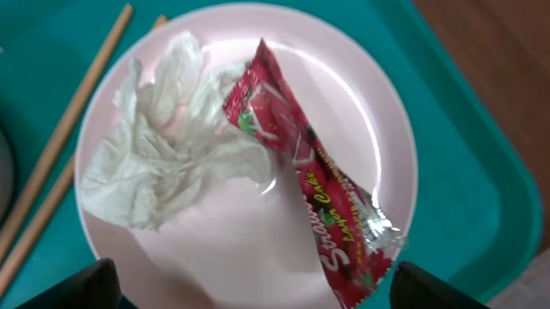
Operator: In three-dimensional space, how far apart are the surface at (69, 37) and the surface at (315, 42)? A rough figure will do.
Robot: That's roughly 6 in.
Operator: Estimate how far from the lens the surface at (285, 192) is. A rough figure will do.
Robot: Approximately 8 in.
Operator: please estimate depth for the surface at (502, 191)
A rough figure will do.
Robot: It's roughly 9 in from the lens.
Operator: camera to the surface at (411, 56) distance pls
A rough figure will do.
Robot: I'd say 9 in.
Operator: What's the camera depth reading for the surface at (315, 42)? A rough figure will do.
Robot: 8 in from the camera.
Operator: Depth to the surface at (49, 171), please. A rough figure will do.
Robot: The depth is 7 in.
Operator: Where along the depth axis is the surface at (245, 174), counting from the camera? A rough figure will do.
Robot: It's about 8 in away.
